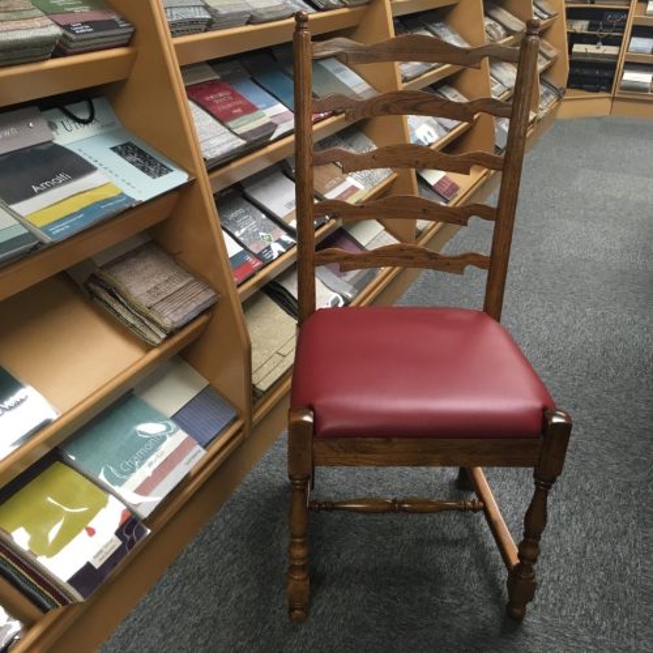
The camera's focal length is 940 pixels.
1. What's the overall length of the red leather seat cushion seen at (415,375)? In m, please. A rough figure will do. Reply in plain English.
About 0.5 metres, I think.
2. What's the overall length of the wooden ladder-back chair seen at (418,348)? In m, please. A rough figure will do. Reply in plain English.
About 1.1 metres, I think.
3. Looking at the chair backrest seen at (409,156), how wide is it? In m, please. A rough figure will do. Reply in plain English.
0.5 metres
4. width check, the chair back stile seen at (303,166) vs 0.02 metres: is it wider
Yes.
